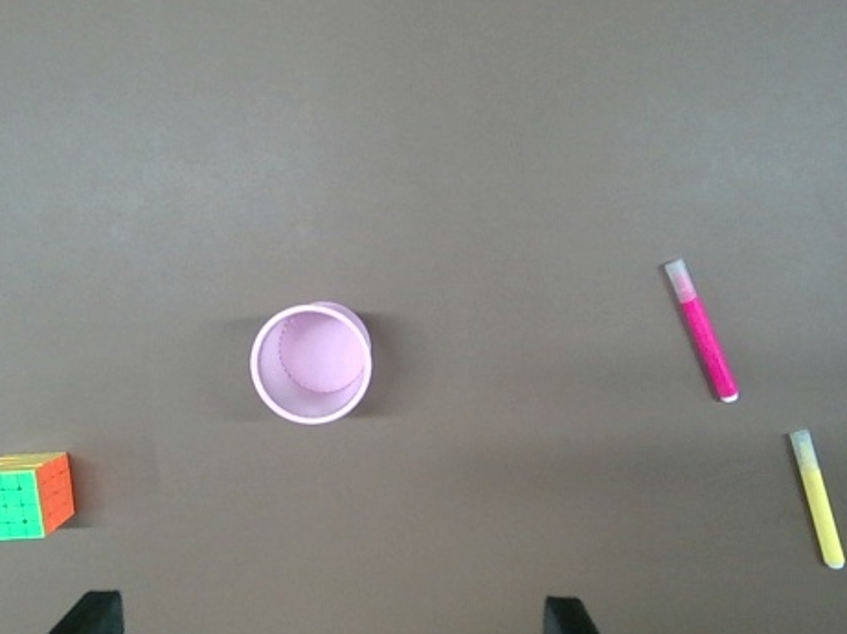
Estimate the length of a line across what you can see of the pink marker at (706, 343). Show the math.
Actual size ≈ 13.2 cm
Opposite edges: (673, 261), (731, 402)
Size in pixels = √((731 - 673)² + (402 - 261)²) = 152 px
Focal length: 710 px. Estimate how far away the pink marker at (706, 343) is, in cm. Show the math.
Depth = focal length × actual size / size in pixels = 710 × 13.2 / 152 = 61.7 cm
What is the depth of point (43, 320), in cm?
62.8
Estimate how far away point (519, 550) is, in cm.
64.4
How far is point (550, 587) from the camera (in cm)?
64.9
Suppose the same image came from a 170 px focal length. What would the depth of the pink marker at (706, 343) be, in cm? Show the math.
Depth = focal length × actual size / size in pixels = 170 × 13.2 / 152 = 14.8 cm
